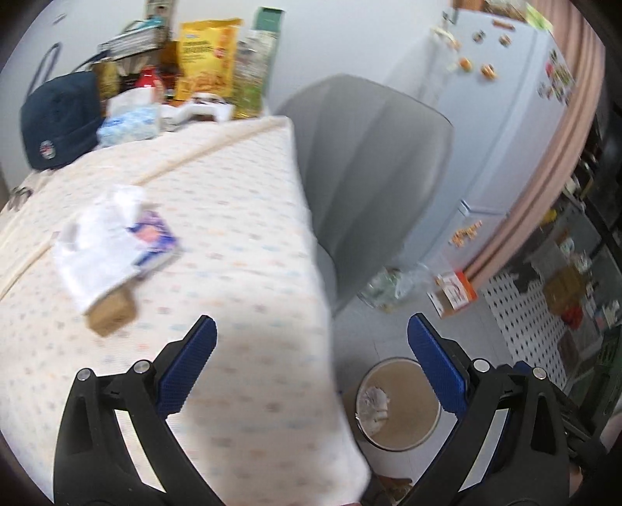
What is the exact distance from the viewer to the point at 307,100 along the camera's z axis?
21.85 inches

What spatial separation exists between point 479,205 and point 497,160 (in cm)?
21.7

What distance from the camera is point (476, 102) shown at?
62.5 centimetres

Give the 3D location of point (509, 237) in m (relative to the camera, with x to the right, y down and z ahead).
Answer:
(1.070, -0.068, 0.954)

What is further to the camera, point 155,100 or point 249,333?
point 155,100

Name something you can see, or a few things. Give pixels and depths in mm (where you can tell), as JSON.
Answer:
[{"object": "crumpled white bag", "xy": [97, 249]}, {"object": "dotted tablecloth", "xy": [233, 195], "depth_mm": 301}, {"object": "small brown box", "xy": [111, 311], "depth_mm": 139}, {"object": "round cream bin", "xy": [412, 393], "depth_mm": 552}, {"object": "navy bag", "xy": [58, 121]}, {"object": "blue-and-pink wrapper", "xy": [156, 238], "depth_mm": 202}]

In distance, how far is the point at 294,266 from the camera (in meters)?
0.25

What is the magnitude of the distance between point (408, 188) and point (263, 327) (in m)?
0.37

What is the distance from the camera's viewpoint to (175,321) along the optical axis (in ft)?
0.58

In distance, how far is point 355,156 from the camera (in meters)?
0.56

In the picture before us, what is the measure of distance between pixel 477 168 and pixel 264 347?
0.94 m

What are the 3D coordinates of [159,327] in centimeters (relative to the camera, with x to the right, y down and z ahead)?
(-13.0, 6.7, 16.8)

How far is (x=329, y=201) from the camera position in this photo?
0.64 m

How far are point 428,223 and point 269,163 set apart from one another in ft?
2.92

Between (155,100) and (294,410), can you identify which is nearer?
(294,410)

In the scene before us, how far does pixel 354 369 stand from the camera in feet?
2.90

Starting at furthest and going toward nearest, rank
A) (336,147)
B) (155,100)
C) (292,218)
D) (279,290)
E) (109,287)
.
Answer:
(336,147) → (155,100) → (292,218) → (279,290) → (109,287)

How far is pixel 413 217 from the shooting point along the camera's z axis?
40.7cm
